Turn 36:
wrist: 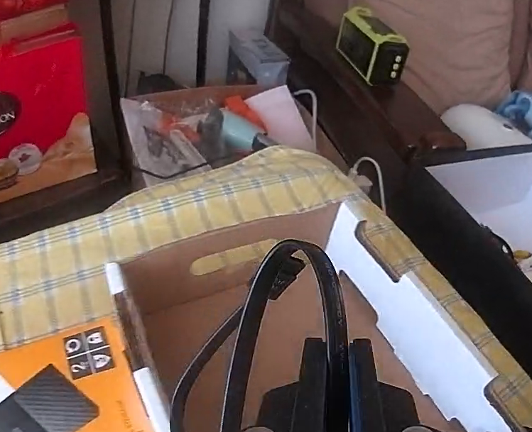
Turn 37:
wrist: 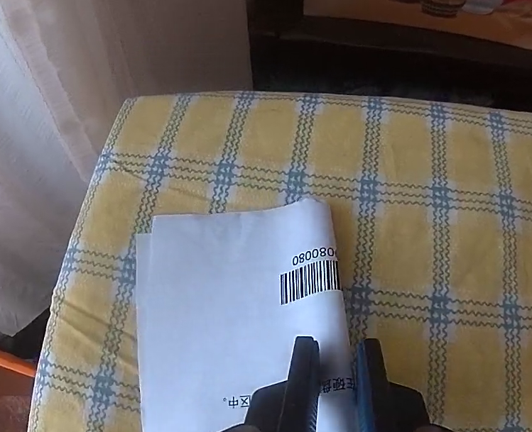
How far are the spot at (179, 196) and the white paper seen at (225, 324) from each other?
59 mm.
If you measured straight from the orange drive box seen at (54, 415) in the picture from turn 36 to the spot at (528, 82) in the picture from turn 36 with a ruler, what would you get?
1437 mm.
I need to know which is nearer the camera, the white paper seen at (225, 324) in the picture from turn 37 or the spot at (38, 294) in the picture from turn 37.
The white paper seen at (225, 324) in the picture from turn 37.
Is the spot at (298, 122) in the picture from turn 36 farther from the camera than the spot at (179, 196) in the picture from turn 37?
Yes.
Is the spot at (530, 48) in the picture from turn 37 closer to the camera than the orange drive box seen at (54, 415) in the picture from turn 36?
No.
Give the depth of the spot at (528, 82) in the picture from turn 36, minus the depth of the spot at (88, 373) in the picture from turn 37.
1014 mm.
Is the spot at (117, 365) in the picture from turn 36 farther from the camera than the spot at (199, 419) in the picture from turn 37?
Yes.
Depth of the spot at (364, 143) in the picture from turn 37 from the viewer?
184 mm.
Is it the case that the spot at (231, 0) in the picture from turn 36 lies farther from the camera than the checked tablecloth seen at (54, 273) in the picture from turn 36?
Yes.
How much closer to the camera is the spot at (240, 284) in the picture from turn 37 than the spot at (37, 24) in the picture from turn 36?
412 mm.
